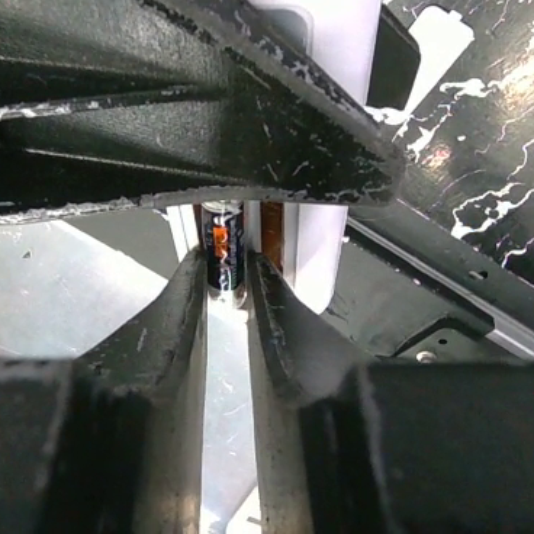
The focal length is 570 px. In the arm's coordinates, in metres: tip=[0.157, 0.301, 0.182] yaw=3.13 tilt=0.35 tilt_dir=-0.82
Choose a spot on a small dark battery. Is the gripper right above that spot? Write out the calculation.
Small dark battery: pixel (222, 218)
Where the gripper would land: (229, 265)
Error right in the image ≈ 0.001 m
Error up in the image ≈ 0.024 m
Image right, in the arm's axes = (cos(yaw), sin(yaw)) = (cos(3.13), sin(3.13)) = (-1.000, 0.012)
Image up, in the arm's axes = (-sin(yaw), cos(yaw)) = (-0.012, -1.000)
Move = error right × image right + error up × image up = 0.001 × (-1.000, 0.012) + 0.024 × (-0.012, -1.000) = (-0.001, -0.024) m
New position = tip + move = (0.157, 0.301) + (-0.001, -0.024) = (0.156, 0.277) m
Distance to move = √((-0.001)² + (-0.024)²) = 0.024 m
Lined up (within 0.02 m)? 0.024 ≥ 0.02, so no
